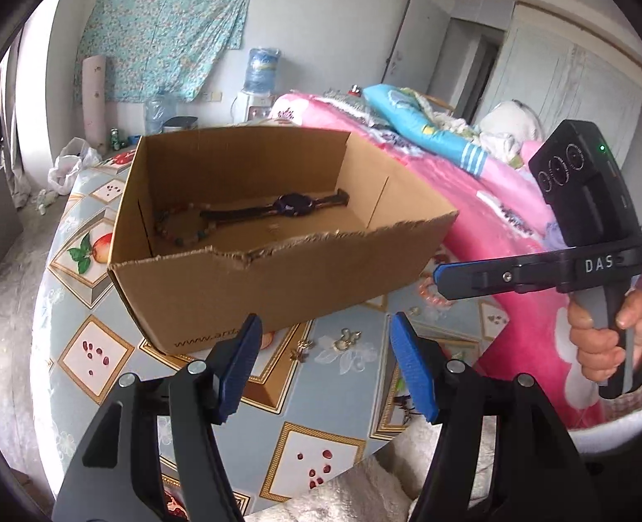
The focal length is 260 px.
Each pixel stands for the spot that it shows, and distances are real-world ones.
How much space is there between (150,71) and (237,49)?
0.708 metres

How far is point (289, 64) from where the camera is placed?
1.694m

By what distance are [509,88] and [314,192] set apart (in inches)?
114.56

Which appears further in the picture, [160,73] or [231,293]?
[160,73]

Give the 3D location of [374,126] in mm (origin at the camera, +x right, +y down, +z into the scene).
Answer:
(173, -437, 730)

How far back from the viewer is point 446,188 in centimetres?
48.6

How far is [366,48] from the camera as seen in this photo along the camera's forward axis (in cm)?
181.1

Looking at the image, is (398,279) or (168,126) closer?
(398,279)

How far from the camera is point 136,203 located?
17.5 cm

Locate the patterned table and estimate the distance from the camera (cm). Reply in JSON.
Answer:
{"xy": [313, 410], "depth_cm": 17.8}

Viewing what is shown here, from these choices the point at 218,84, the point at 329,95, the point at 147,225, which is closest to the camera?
the point at 147,225

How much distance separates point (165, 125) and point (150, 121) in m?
0.244

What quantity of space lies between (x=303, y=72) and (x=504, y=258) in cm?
238.6

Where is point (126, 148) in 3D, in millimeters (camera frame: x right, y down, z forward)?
(-1484, -840, 1371)

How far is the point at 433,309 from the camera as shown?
0.285 meters

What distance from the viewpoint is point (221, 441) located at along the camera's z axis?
0.467 feet

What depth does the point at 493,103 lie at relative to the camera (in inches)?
74.95

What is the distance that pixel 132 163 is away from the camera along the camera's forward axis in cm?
16.2
